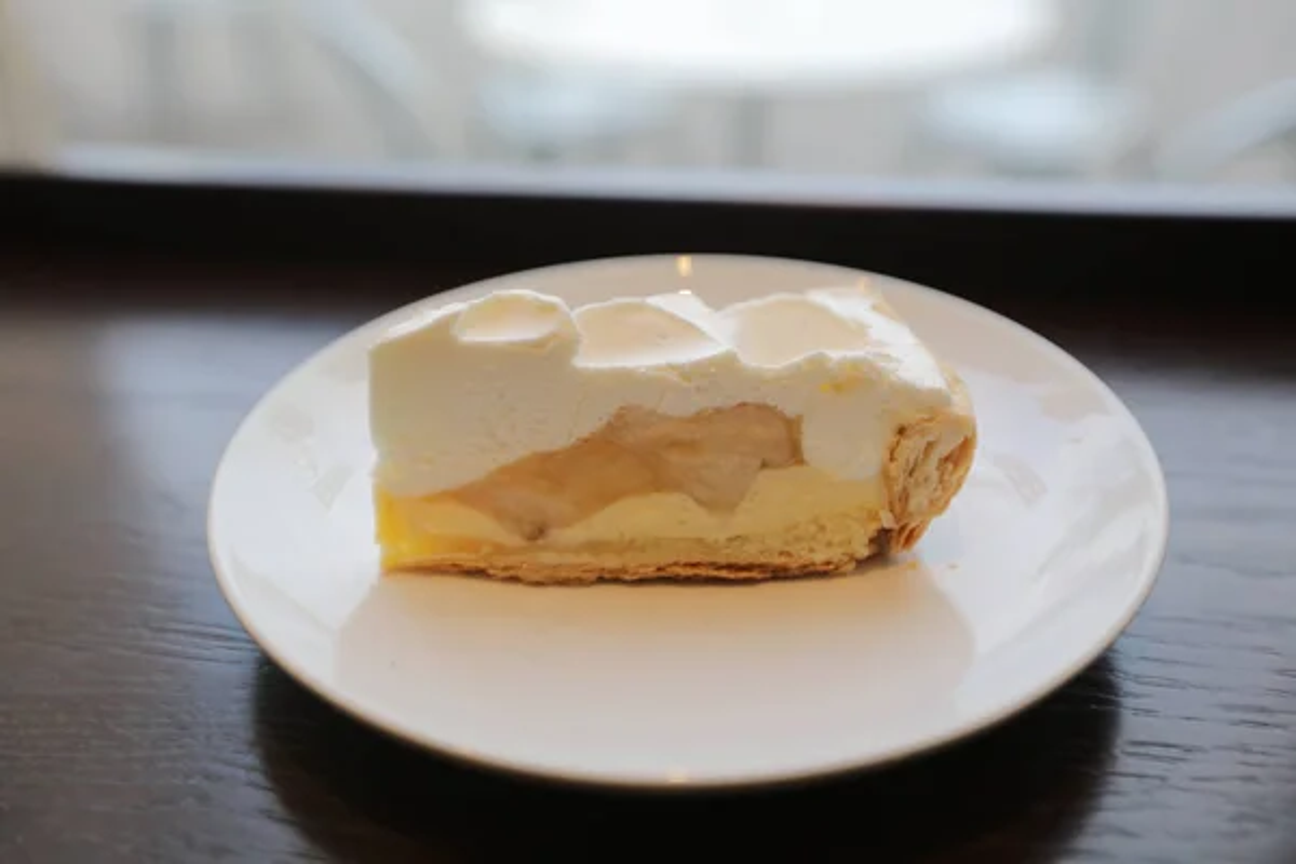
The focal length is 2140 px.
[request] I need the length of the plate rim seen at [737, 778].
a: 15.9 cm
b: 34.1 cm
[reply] a
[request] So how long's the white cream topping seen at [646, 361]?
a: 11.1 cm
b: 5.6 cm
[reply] a
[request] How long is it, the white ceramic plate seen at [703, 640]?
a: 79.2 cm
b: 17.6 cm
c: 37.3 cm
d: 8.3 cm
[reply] b
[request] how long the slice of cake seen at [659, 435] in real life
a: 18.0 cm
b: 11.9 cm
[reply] b
